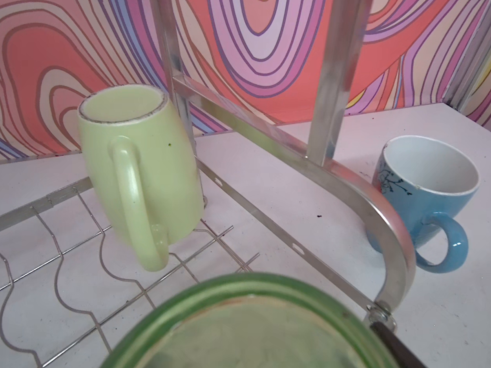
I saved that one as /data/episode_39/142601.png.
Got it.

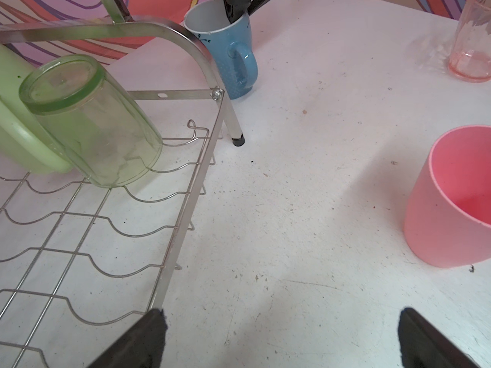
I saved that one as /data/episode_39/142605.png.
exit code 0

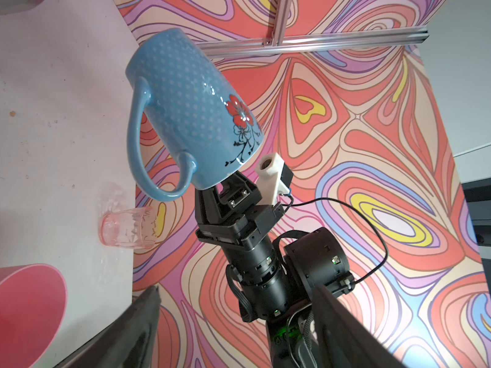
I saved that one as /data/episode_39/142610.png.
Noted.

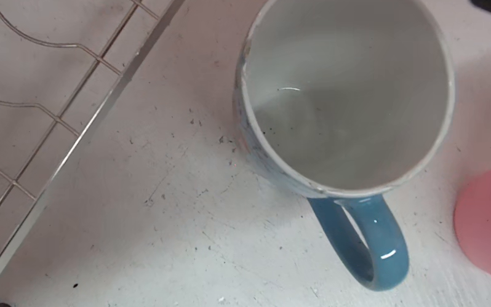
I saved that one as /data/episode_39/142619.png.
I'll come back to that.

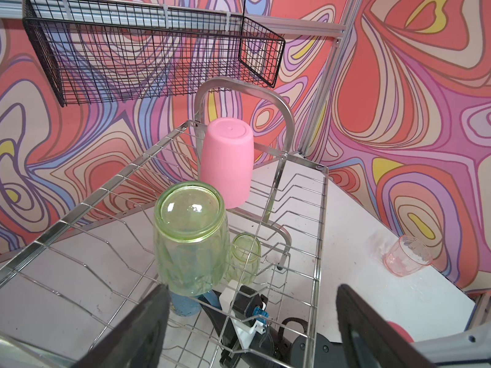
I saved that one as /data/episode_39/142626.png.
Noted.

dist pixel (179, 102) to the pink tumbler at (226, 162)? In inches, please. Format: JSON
{"result_in": 14.6}
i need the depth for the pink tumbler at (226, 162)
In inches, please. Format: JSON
{"result_in": 10.1}
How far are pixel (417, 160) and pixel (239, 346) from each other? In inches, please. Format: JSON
{"result_in": 26.7}
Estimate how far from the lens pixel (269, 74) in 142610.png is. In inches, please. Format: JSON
{"result_in": 27.3}
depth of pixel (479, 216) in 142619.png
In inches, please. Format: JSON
{"result_in": 9.4}
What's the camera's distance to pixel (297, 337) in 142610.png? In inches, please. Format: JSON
{"result_in": 9.1}
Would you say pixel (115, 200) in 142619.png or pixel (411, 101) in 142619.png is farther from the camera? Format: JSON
{"result": "pixel (115, 200) in 142619.png"}
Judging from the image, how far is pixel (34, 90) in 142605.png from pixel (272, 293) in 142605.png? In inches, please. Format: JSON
{"result_in": 9.9}
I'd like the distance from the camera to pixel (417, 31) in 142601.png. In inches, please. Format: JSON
{"result_in": 18.7}
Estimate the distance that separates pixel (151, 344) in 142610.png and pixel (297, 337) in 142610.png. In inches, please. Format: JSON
{"result_in": 7.8}
